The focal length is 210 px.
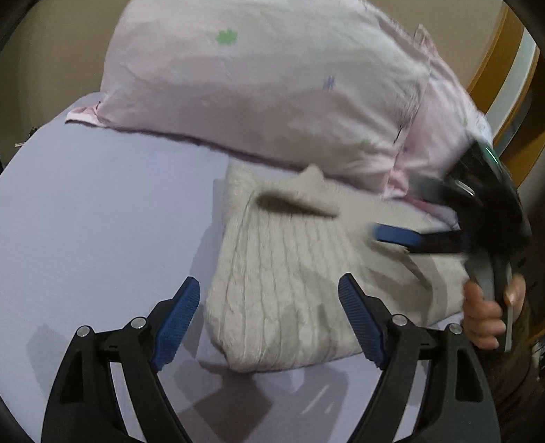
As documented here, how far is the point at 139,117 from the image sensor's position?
0.247 meters

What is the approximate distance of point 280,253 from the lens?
0.688ft

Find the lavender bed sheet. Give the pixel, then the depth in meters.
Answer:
(97, 221), 0.156 meters

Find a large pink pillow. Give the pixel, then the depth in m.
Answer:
[271,82], 0.248 m

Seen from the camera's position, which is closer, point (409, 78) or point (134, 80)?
point (134, 80)

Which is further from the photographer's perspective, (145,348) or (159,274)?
(159,274)

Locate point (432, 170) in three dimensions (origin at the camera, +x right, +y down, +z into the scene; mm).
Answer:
(370, -122, 382)

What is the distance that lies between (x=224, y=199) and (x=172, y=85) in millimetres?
182

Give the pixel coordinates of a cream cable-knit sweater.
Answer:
(288, 273)

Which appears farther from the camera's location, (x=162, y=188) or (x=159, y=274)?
(x=162, y=188)

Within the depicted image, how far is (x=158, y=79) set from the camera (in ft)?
0.706

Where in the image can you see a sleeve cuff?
(299,197)

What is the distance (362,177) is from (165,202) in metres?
0.312

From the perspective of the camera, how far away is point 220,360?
13.0cm

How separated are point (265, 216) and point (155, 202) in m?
0.122

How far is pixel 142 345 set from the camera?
0.058 metres

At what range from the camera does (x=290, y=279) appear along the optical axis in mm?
191

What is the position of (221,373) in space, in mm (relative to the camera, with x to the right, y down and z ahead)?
(-37, 111, 124)

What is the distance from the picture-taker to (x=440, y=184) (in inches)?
5.33

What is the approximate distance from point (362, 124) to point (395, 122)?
0.083m

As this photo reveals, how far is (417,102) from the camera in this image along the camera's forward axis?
301mm
